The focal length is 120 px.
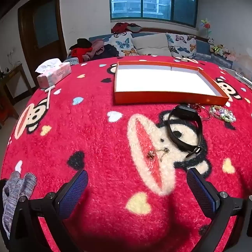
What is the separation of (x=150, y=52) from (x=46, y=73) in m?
1.608

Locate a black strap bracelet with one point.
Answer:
(185, 130)

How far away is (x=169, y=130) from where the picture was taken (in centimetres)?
18.6

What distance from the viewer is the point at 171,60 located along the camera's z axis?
17.99 inches

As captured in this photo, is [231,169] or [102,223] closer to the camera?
[102,223]

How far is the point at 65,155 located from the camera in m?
0.174

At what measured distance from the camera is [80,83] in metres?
0.338

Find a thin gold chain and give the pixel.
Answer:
(166, 150)

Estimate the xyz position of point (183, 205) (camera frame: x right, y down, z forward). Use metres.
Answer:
(0.072, 0.100, 0.113)

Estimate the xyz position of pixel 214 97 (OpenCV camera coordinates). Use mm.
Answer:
(213, -75, 226)

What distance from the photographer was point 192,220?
0.097m

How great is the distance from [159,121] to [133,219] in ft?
0.540

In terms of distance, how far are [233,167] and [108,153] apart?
21.4 centimetres

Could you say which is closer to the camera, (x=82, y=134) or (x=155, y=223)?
(x=155, y=223)

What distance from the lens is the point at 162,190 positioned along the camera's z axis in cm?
13.1

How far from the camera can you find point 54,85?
34.3 centimetres

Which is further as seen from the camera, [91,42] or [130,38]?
[130,38]

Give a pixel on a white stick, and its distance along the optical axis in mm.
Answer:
[49, 95], 309 mm

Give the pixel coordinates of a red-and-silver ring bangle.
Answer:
(197, 107)

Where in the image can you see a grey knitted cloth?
[14, 194]

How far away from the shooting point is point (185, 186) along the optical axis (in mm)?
129

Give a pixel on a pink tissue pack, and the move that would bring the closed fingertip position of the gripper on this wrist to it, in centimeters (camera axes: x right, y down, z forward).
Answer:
[53, 73], offset (-26.8, -23.3, 20.6)

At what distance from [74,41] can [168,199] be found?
220.8cm
